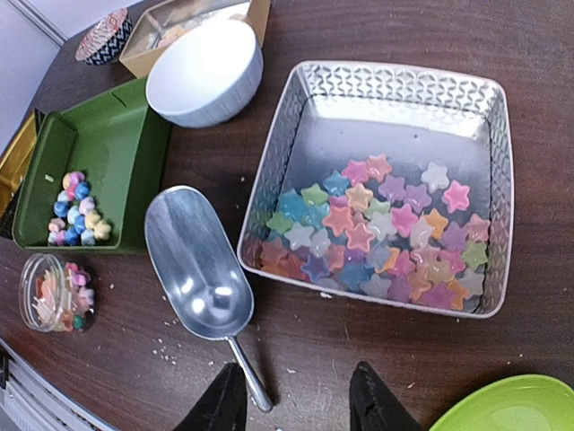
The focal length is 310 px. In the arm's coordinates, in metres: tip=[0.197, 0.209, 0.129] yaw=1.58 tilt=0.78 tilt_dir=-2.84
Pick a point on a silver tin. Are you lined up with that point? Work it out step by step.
Silver tin: pixel (342, 111)
Where the gripper would land, going straight down: (344, 341)
Gap right in the image ≈ 0.012 m
Gap up in the image ≈ 0.190 m
Image right, in the arm's axes = (cos(yaw), sin(yaw)) = (cos(1.58), sin(1.58)) = (-0.009, 1.000)
Image up, in the arm's axes = (-sin(yaw), cos(yaw)) = (-1.000, -0.009)
Move = gap right × image right + gap up × image up = 0.012 × (-0.009, 1.000) + 0.190 × (-1.000, -0.009) = (-0.190, 0.010) m
New position = tip + move = (0.197, 0.209) + (-0.190, 0.010) = (0.007, 0.219) m
Length of the move = √((-0.190)² + 0.010²) = 0.190 m
Lined up (within 0.02 m)? 0.190 ≥ 0.02, so no
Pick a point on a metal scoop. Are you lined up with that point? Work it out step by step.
Metal scoop: pixel (202, 277)
Where the gripper would land, going straight down: (344, 341)
Gap right in the image ≈ -0.102 m
Gap up in the image ≈ 0.048 m
Image right, in the arm's axes = (cos(yaw), sin(yaw)) = (cos(1.58), sin(1.58)) = (-0.009, 1.000)
Image up, in the arm's axes = (-sin(yaw), cos(yaw)) = (-1.000, -0.009)
Move = gap right × image right + gap up × image up = -0.102 × (-0.009, 1.000) + 0.048 × (-1.000, -0.009) = (-0.047, -0.102) m
New position = tip + move = (0.197, 0.209) + (-0.047, -0.102) = (0.150, 0.107) m
Length of the move = √((-0.047)² + (-0.102)²) = 0.112 m
Lined up (within 0.02 m)? 0.112 ≥ 0.02, so no
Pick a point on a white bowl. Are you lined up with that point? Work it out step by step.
White bowl: pixel (204, 80)
Where the gripper would land, going straight down: (344, 341)
Gap right in the image ≈ -0.125 m
Gap up in the image ≈ 0.252 m
Image right, in the arm's axes = (cos(yaw), sin(yaw)) = (cos(1.58), sin(1.58)) = (-0.009, 1.000)
Image up, in the arm's axes = (-sin(yaw), cos(yaw)) = (-1.000, -0.009)
Move = gap right × image right + gap up × image up = -0.125 × (-0.009, 1.000) + 0.252 × (-1.000, -0.009) = (-0.251, -0.127) m
New position = tip + move = (0.197, 0.209) + (-0.251, -0.127) = (-0.054, 0.082) m
Length of the move = √((-0.251)² + (-0.127)²) = 0.281 m
Lined up (within 0.02 m)? 0.281 ≥ 0.02, so no
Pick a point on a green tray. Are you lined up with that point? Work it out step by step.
Green tray: pixel (112, 138)
Where the gripper would land, going straight down: (344, 341)
Gap right in the image ≈ -0.275 m
Gap up in the image ≈ 0.228 m
Image right, in the arm's axes = (cos(yaw), sin(yaw)) = (cos(1.58), sin(1.58)) = (-0.009, 1.000)
Image up, in the arm's axes = (-sin(yaw), cos(yaw)) = (-1.000, -0.009)
Move = gap right × image right + gap up × image up = -0.275 × (-0.009, 1.000) + 0.228 × (-1.000, -0.009) = (-0.226, -0.277) m
New position = tip + move = (0.197, 0.209) + (-0.226, -0.277) = (-0.029, -0.068) m
Length of the move = √((-0.226)² + (-0.277)²) = 0.357 m
Lined up (within 0.02 m)? 0.357 ≥ 0.02, so no
